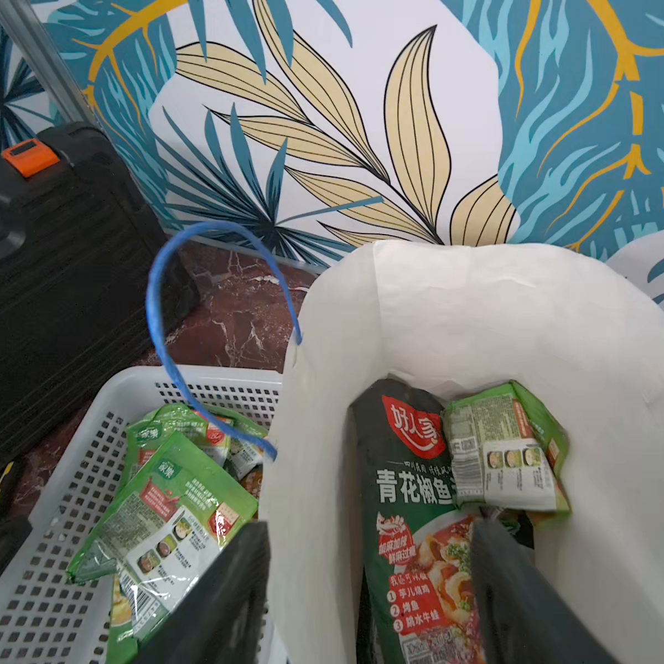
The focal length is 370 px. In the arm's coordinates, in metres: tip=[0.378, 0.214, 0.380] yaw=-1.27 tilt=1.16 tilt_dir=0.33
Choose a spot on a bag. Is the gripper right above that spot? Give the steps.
Bag: at (459, 319)
Where the gripper would land: (387, 619)
Offset right in the image ~ 0.076 m
Offset up in the image ~ 0.210 m
Image right, in the arm's axes = (cos(yaw), sin(yaw)) = (cos(-1.27), sin(-1.27)) = (0.296, -0.955)
Image up, in the arm's axes = (-sin(yaw), cos(yaw)) = (0.955, 0.296)
Move = offset right * image right + offset up * image up = 0.076 * (0.296, -0.955) + 0.210 * (0.955, 0.296) = (0.223, -0.010) m
Goal = tip + move = (0.378, 0.214) + (0.223, -0.010) = (0.601, 0.204) m
Length of the move = sqrt(0.223**2 + (-0.010)**2) = 0.223 m
Lined up (within 0.02 m)? 0.223 >= 0.02, so no
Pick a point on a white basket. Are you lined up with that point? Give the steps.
White basket: at (42, 618)
Where the gripper would land: (387, 619)
Offset right in the image ~ -0.324 m
Offset up in the image ~ 0.002 m
Image right, in the arm's axes = (cos(yaw), sin(yaw)) = (cos(-1.27), sin(-1.27)) = (0.296, -0.955)
Image up, in the arm's axes = (-sin(yaw), cos(yaw)) = (0.955, 0.296)
Move = offset right * image right + offset up * image up = -0.324 * (0.296, -0.955) + 0.002 * (0.955, 0.296) = (-0.094, 0.310) m
Goal = tip + move = (0.378, 0.214) + (-0.094, 0.310) = (0.284, 0.524) m
Length of the move = sqrt((-0.094)**2 + 0.310**2) = 0.324 m
Lined up (within 0.02 m)? 0.324 >= 0.02, so no
